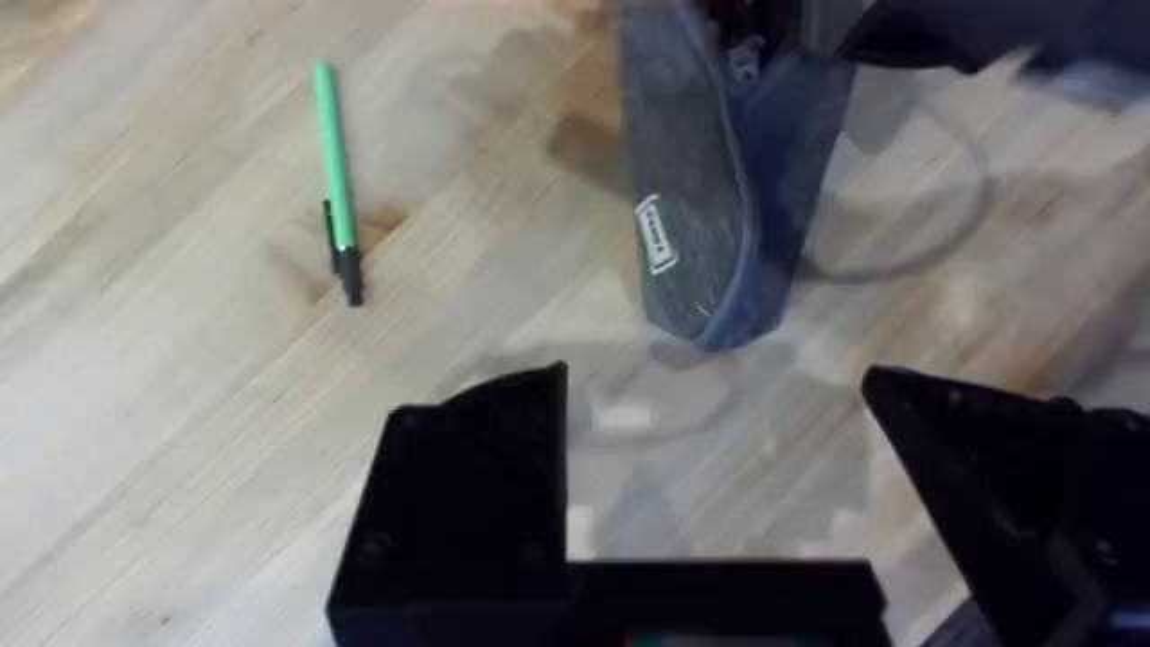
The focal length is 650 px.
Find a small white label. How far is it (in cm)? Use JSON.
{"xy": [660, 252], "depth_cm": 33.0}
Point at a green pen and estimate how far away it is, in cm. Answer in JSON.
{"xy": [336, 207], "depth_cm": 37.0}
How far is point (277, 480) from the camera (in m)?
0.364
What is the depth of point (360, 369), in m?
0.369
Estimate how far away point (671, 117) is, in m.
0.308
